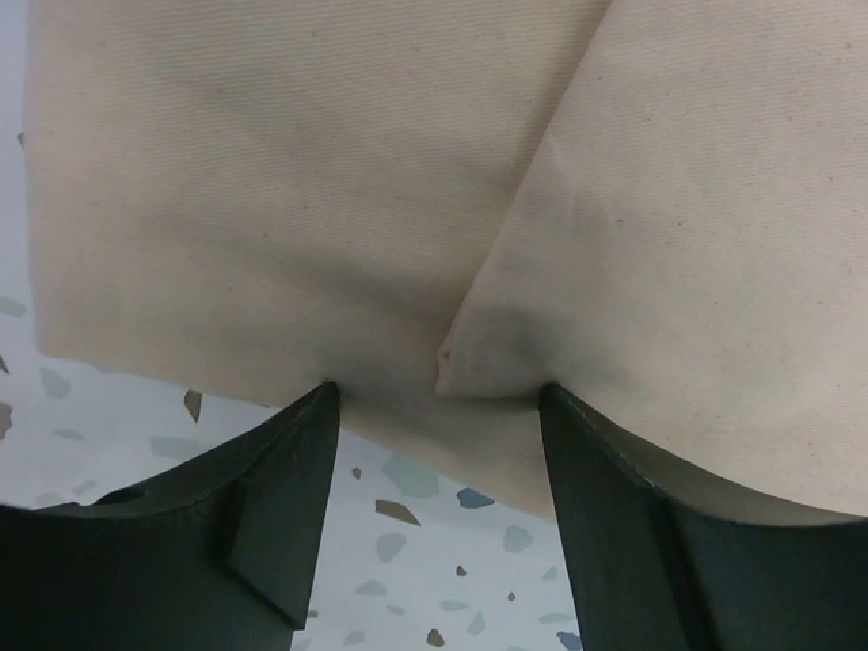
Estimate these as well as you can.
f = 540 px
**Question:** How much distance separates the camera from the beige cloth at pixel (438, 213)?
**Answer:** 12.8 cm.

